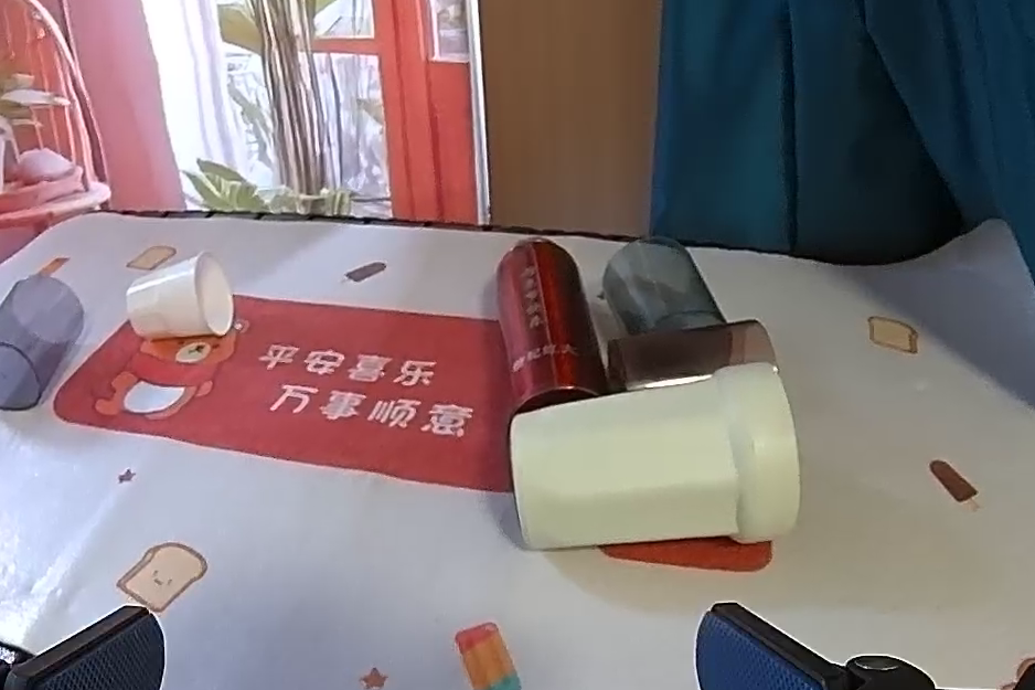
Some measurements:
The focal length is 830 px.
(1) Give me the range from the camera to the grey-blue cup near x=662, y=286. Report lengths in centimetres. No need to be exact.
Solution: 52 cm
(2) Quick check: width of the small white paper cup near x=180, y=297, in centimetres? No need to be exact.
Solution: 6 cm
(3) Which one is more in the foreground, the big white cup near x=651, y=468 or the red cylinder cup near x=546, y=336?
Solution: the big white cup
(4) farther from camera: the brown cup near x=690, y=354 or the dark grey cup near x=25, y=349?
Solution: the dark grey cup
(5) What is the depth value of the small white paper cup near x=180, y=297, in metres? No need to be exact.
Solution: 0.59 m
